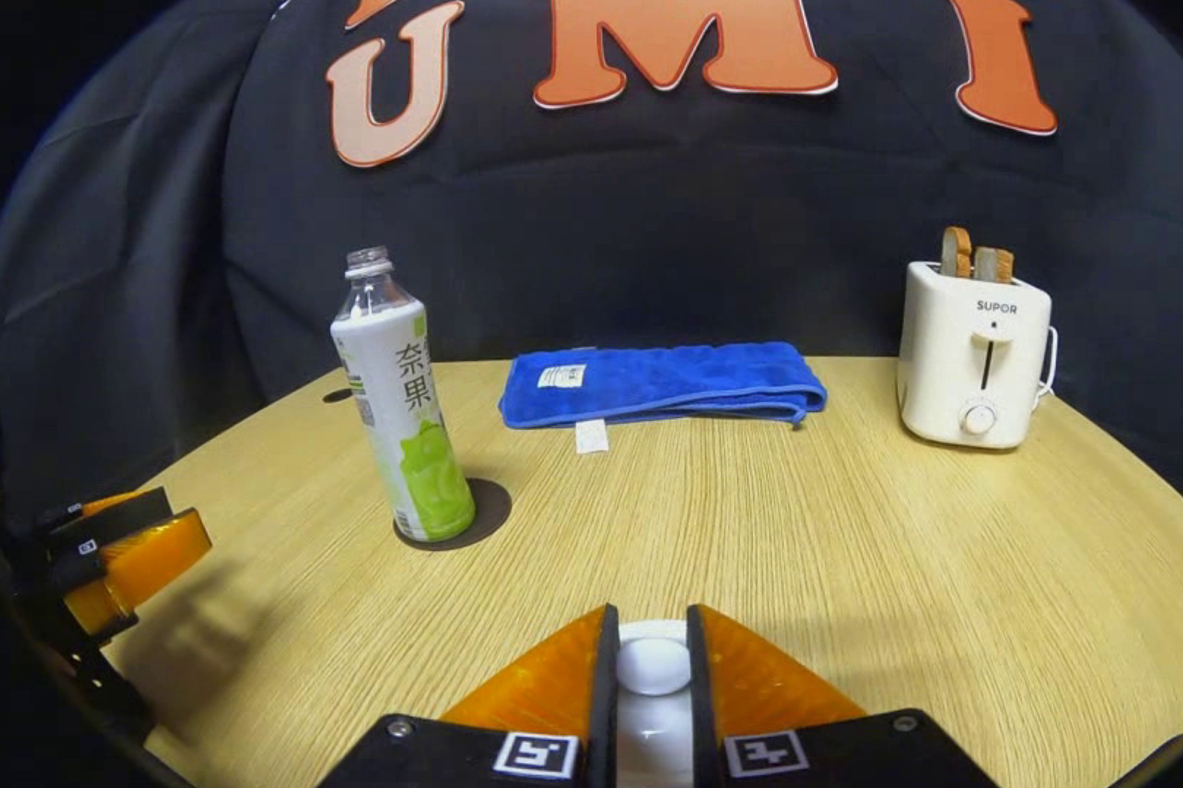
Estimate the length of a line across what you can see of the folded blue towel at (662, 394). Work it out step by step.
Physical size: about 35.7 cm
Opposite edges: (499, 407), (821, 383)
Size in the image = sqrt((821 - 499)^2 + (407 - 383)^2) = 323 px
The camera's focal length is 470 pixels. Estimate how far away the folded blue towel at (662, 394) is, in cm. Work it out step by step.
Depth = focal length * physical size / size in the image = 470 * 35.7 / 323 = 51.9 cm
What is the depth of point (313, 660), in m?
0.176
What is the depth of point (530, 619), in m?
0.226
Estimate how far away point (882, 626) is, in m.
0.198
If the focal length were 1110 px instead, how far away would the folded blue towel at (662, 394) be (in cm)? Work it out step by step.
Depth = focal length * physical size / size in the image = 1110 * 35.7 / 323 = 122.7 cm
